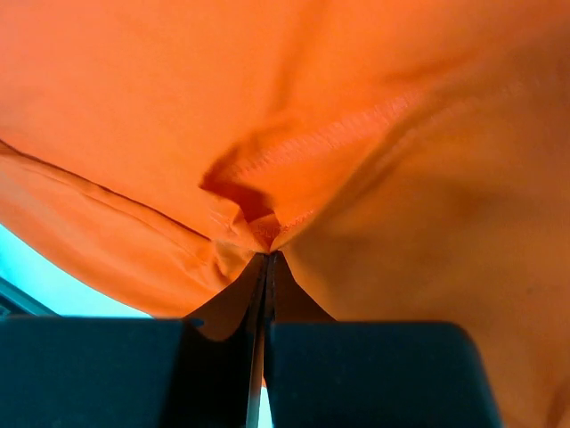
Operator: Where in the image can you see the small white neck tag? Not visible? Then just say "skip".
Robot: skip
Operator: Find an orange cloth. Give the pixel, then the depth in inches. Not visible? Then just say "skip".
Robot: (266, 233), 7.0 inches
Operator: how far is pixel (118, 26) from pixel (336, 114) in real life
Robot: 4.7 inches
